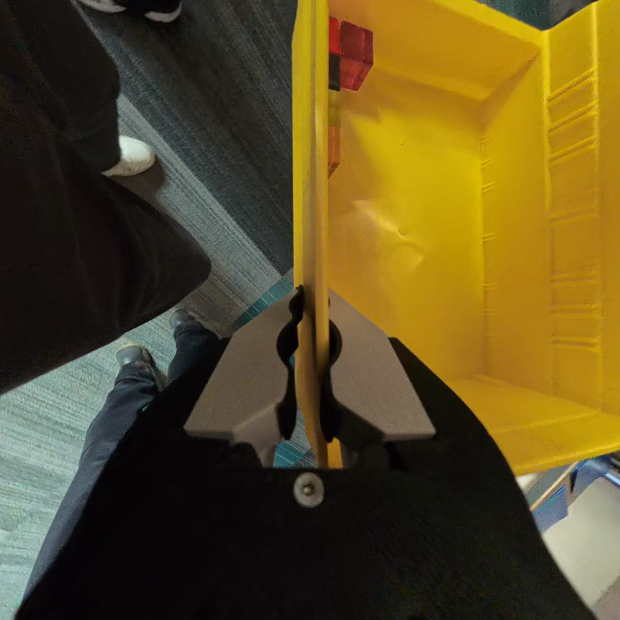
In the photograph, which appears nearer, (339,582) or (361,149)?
(339,582)

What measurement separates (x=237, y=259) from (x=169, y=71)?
0.588 metres

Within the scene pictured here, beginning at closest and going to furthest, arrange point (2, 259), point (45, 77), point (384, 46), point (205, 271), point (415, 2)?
point (2, 259) → point (415, 2) → point (384, 46) → point (45, 77) → point (205, 271)

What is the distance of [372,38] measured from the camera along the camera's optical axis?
17.9cm

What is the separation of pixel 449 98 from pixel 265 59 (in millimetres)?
927

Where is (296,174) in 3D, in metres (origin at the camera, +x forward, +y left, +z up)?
(0.166, 0.009, 0.087)

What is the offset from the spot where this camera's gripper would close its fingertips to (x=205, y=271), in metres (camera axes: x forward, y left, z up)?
(0.500, 0.263, 0.083)

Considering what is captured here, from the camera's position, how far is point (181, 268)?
47.2 cm

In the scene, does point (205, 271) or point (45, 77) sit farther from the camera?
point (205, 271)

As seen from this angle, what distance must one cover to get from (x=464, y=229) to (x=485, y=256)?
0.034 metres

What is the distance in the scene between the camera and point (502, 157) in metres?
0.232

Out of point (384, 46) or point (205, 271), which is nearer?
point (384, 46)

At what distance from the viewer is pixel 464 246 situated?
0.241m

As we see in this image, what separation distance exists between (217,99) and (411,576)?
1.122 m

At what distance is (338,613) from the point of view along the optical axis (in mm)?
37

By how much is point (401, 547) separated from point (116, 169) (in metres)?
0.995

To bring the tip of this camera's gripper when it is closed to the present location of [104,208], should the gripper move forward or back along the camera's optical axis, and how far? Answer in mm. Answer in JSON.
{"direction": "forward", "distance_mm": 46}

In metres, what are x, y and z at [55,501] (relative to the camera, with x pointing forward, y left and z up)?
(1.079, 1.055, -0.795)

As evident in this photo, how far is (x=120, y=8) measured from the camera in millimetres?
685

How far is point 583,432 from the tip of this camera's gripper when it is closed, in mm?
193

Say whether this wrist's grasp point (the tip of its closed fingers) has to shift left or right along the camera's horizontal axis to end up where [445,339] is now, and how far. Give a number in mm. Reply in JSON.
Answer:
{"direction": "right", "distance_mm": 123}

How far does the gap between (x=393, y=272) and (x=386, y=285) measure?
1.4 cm

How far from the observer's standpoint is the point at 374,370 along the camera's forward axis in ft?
0.266

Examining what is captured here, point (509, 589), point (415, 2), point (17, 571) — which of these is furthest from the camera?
point (17, 571)

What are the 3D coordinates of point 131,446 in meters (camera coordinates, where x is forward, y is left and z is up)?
(0.061, 0.042, -0.032)

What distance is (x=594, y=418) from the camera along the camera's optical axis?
17.3 cm

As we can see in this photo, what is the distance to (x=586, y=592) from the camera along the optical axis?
5.385ft
